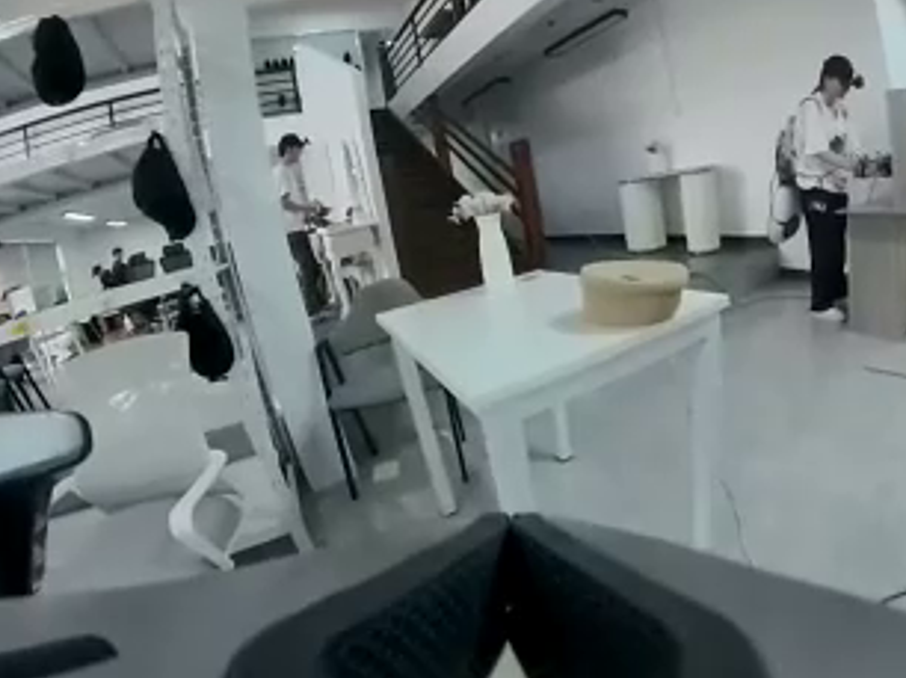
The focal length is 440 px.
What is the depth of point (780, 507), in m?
1.163
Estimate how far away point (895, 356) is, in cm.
181.0
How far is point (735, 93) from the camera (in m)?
3.251
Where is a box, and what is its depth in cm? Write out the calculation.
Position in the image: (632, 291)
Edge pixels: (581, 294), (682, 294)
Size in pixels = 682 - 581 = 101 px
True size ~ 18.9 cm
Distance from the camera = focal length * true size / size in pixels = 440 * 18.9 / 101 = 82.3 cm
